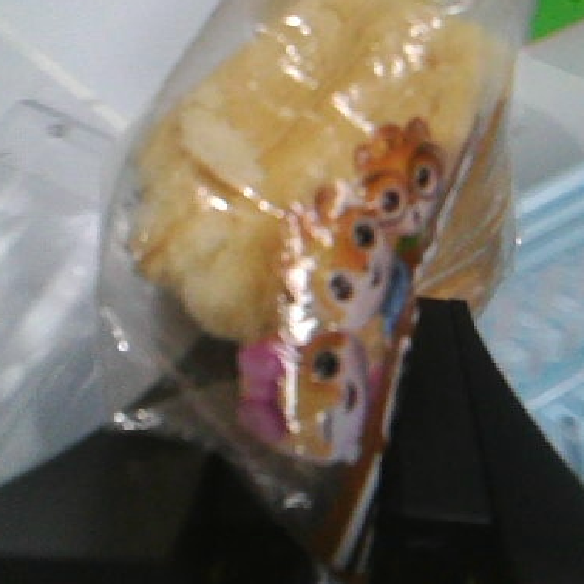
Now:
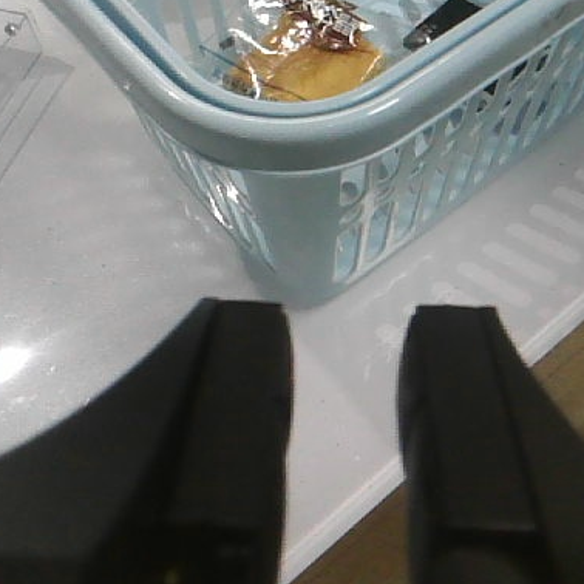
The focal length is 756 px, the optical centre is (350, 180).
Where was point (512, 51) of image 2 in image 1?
out of view
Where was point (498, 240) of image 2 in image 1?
out of view
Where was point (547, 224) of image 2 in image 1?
out of view
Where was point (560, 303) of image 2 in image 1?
out of view
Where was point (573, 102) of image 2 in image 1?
out of view
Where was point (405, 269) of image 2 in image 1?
out of view
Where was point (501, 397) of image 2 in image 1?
on the gripper
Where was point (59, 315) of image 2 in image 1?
out of view
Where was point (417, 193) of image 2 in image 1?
out of view
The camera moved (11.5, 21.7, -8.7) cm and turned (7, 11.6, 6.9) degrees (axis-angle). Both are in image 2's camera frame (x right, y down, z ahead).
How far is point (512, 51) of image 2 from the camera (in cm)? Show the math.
In image 1: out of view, so can't triangulate
Depth ≈ 26.3 cm
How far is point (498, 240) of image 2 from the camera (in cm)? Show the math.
In image 1: out of view, so can't triangulate
Depth ≈ 41.9 cm
